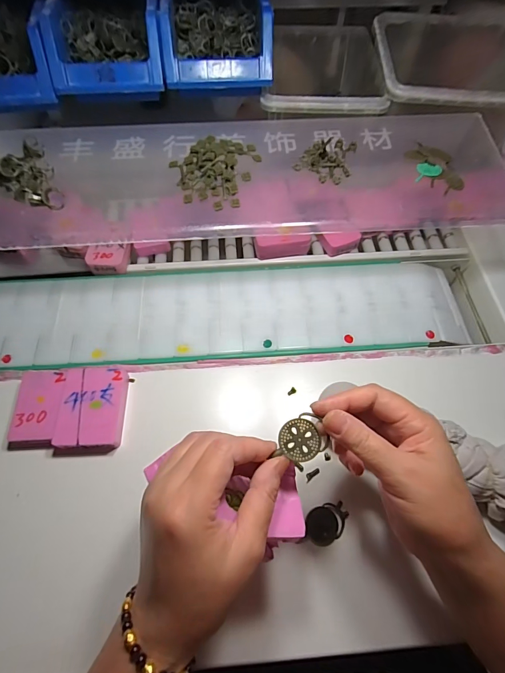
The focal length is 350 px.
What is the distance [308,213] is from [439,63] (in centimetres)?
34.7

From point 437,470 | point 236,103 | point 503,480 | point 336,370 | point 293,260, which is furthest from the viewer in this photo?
point 236,103

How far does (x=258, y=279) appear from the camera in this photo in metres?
0.43

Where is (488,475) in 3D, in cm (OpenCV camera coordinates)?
(20.2, 11.9, 30.0)

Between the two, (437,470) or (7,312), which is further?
(7,312)

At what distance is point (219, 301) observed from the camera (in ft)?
1.38

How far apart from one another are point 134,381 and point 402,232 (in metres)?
0.41

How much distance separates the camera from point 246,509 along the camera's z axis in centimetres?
21.6

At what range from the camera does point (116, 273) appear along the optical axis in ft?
1.44

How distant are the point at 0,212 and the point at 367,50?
0.55m

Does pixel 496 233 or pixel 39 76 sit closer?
pixel 39 76

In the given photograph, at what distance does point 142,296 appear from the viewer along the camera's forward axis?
422 millimetres

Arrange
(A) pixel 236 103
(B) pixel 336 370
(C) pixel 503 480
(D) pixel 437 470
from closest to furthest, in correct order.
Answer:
(D) pixel 437 470 → (C) pixel 503 480 → (B) pixel 336 370 → (A) pixel 236 103

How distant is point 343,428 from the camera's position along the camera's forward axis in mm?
234

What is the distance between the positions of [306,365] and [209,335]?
116mm

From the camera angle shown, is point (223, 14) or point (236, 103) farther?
point (236, 103)

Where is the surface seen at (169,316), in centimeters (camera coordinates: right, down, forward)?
(-9.7, -2.3, 41.0)

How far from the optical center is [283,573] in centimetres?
30.4

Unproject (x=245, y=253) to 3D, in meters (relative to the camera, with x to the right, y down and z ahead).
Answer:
(-0.009, -0.112, 0.472)

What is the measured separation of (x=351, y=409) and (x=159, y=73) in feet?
1.37

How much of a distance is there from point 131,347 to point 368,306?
0.28 meters

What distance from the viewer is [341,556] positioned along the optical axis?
0.31 metres

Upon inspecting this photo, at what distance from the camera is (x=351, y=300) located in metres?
0.42
